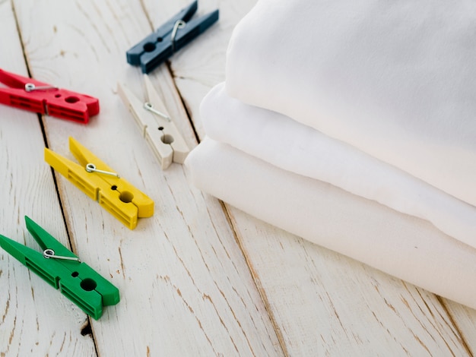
Q1. Estimate the physical length of the clothespin at (102, 184) from the picture.
A1. 6.9 centimetres.

Q2. Let me know the depth of the clothespin at (102, 184).
A2. 53.9 centimetres.

